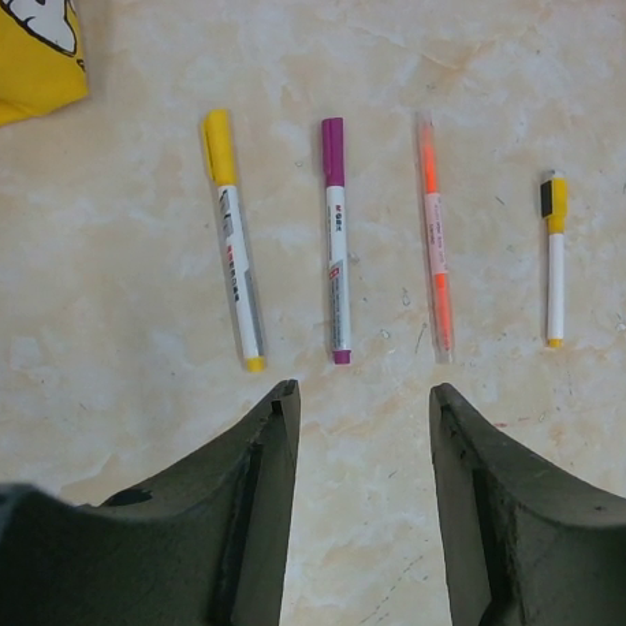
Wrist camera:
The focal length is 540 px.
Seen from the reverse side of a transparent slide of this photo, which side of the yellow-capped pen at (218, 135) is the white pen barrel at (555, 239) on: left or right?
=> left
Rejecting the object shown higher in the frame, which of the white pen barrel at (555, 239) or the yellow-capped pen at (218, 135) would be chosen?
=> the white pen barrel
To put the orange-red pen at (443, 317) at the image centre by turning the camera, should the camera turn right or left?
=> right
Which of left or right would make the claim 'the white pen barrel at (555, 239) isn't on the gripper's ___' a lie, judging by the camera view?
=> right
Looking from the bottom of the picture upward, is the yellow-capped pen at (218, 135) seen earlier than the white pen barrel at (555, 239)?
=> no
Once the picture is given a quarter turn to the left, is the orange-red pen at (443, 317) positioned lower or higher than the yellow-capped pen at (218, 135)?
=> higher
